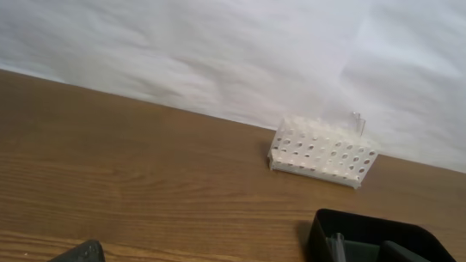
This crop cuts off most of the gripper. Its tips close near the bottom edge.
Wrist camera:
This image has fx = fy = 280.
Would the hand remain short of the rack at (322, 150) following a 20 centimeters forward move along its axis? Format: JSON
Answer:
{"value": true}
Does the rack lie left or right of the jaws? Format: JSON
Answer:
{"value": "right"}
